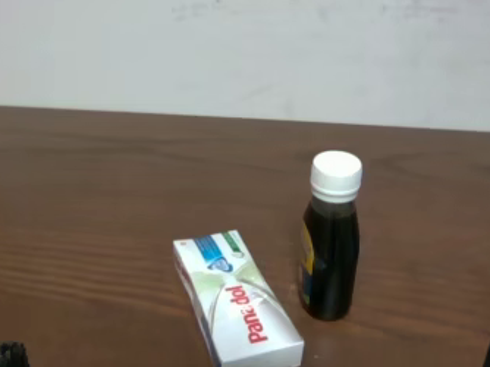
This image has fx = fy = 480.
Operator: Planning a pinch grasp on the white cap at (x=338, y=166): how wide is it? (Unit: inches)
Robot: 1.1
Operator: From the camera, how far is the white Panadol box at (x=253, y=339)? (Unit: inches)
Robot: 10.8
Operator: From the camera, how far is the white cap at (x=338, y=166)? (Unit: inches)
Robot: 10.9
